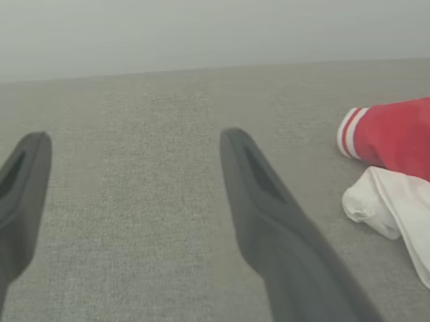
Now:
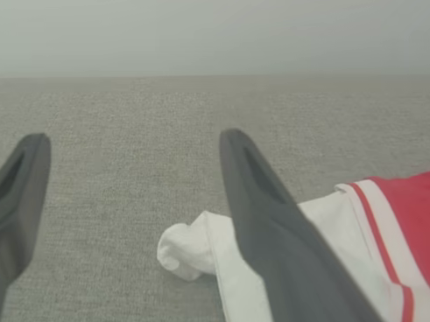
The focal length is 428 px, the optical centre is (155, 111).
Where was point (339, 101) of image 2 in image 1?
[260, 85]
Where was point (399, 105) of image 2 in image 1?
[308, 85]
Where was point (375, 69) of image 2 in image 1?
[299, 61]
